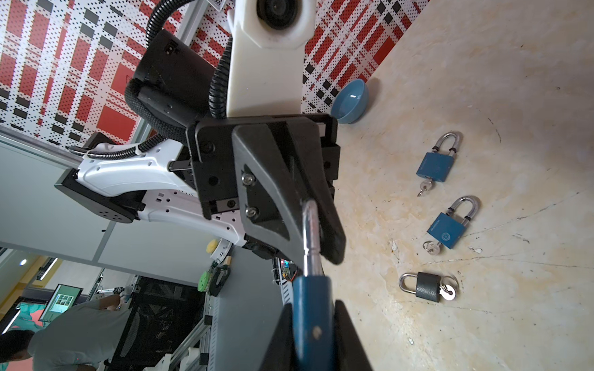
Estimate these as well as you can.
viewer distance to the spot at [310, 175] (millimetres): 113
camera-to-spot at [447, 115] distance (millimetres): 386
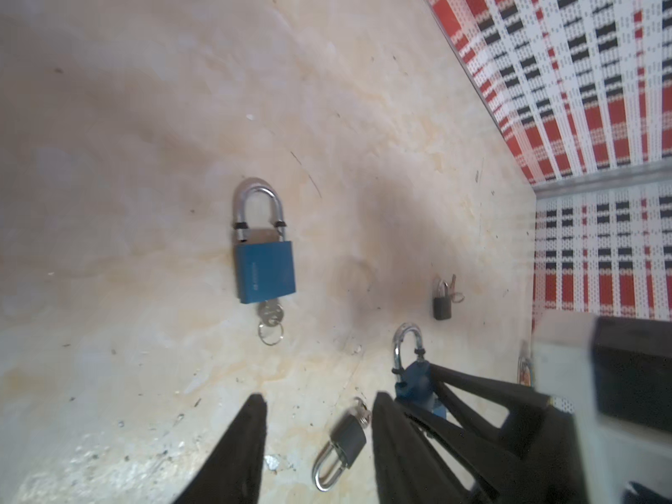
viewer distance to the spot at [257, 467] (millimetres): 84
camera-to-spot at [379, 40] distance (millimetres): 333
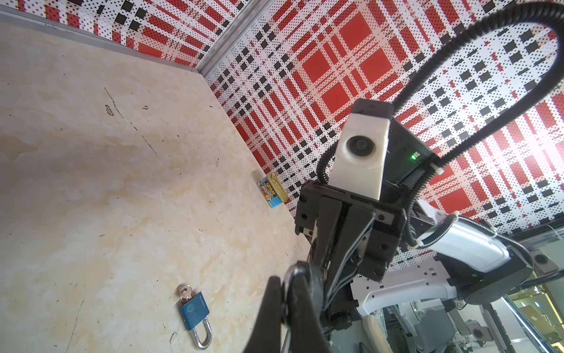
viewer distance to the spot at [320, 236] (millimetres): 158
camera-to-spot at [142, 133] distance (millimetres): 395
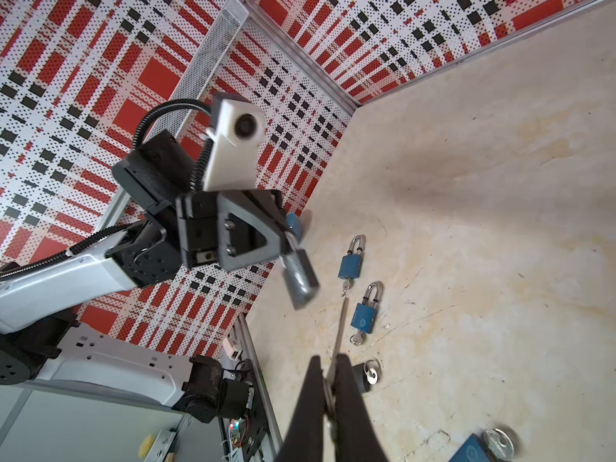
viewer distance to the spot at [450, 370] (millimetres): 263
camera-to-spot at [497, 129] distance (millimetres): 341
